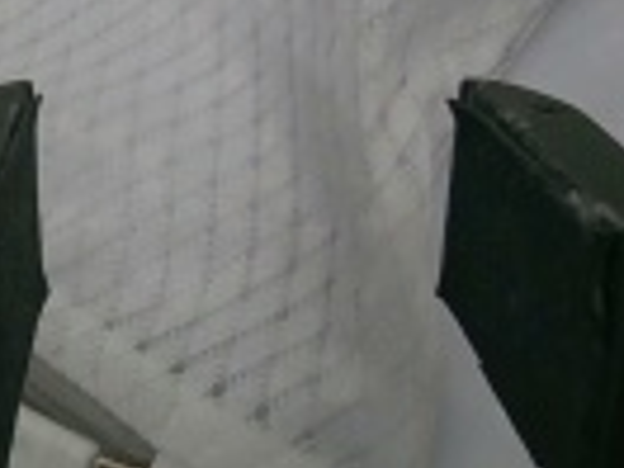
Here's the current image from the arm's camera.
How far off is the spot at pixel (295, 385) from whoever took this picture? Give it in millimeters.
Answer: About 146 mm.
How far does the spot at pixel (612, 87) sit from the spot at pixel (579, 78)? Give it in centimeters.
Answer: About 0.5 cm.
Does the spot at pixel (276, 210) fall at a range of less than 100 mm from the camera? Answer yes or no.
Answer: No.
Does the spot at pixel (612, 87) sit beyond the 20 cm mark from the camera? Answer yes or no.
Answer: No.
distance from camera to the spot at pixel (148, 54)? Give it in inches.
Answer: About 6.4 in.
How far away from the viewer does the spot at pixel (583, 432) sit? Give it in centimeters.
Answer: About 8.1 cm.
